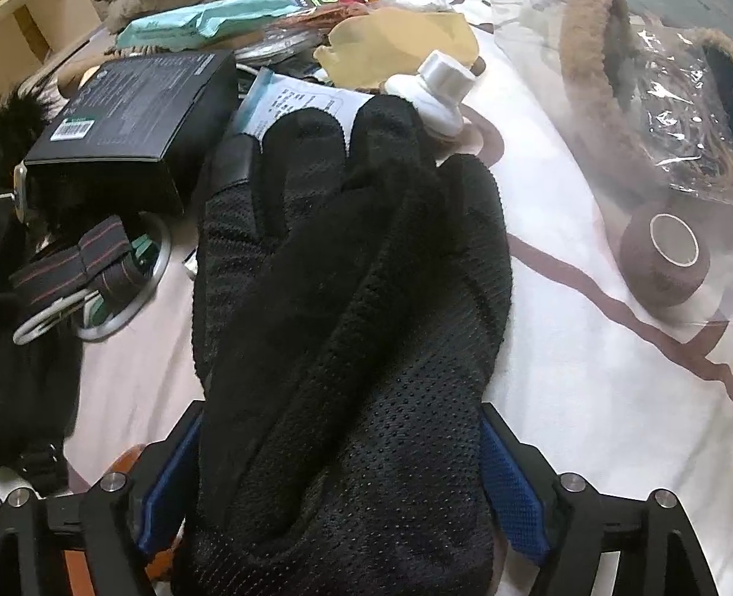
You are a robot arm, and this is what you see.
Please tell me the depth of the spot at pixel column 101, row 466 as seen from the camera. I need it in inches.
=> 4.5 inches from the camera.
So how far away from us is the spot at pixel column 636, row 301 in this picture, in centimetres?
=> Somewhere near 13.0 centimetres.
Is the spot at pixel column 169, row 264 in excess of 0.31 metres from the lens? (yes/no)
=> no
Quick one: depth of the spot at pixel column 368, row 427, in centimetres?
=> It's 8.1 centimetres away.
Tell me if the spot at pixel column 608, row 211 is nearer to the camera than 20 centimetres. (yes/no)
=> yes
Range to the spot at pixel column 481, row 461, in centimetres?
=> It's about 9.1 centimetres away.
